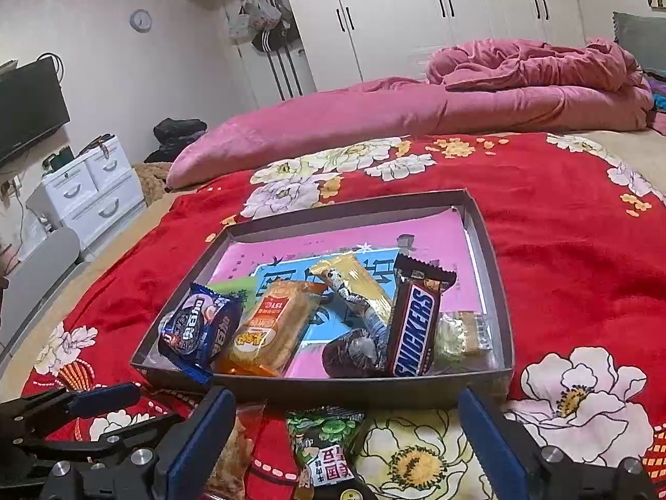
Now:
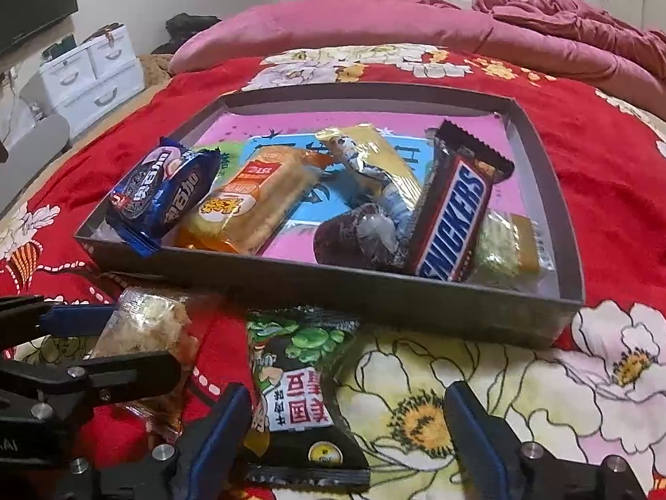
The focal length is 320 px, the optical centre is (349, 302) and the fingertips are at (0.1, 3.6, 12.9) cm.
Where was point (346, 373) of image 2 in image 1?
[358, 446]
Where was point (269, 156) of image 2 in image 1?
[278, 292]
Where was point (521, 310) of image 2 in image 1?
[468, 383]
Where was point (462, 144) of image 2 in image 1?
[414, 269]
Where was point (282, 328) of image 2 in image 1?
[313, 421]
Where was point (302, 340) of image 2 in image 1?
[328, 428]
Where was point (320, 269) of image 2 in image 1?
[329, 381]
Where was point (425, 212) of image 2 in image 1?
[393, 328]
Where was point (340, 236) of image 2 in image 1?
[338, 357]
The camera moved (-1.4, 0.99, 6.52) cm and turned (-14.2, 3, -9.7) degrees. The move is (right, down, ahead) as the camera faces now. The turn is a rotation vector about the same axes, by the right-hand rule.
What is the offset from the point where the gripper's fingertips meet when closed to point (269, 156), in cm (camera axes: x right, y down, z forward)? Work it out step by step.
Match in image 1: (278, 292)
Lens distortion: too large to triangulate
Depth by eye ~ 18.6 cm
Right of the camera ~ -5.1 cm
Down from the camera ~ -9.4 cm
From the fingertips = (right, down, depth) - fingertips = (-5.1, -9.4, 18.6) - (0.1, 3.6, 12.9) = (-5.2, -13.0, 5.7) cm
Between the fingers? no
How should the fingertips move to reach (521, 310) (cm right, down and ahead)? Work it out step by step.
Match in image 1: (468, 383)
Lens distortion: too large to triangulate
Depth by eye ~ 11.1 cm
Right of the camera ~ 6.7 cm
Down from the camera ~ 0.3 cm
From the fingertips = (right, down, depth) - fingertips = (6.7, 0.3, 11.1) - (0.1, 3.6, 12.9) = (6.6, -3.3, -1.8) cm
Between the fingers? no
